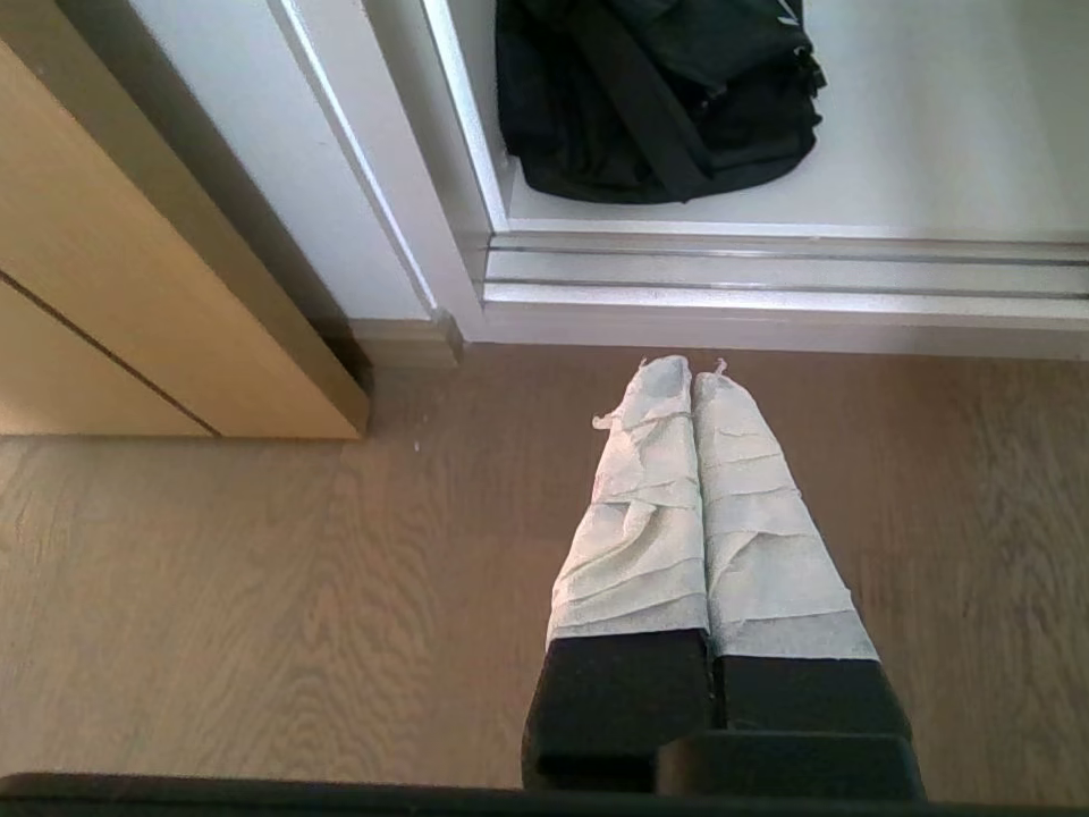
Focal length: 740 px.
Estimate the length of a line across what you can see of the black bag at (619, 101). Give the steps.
True size ≈ 33.6 cm
Edges: (499, 101), (811, 101)
Apparent size = 811 − 499 = 312 px
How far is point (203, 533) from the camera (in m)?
0.749
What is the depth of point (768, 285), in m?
0.769
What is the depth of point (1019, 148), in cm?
81.6
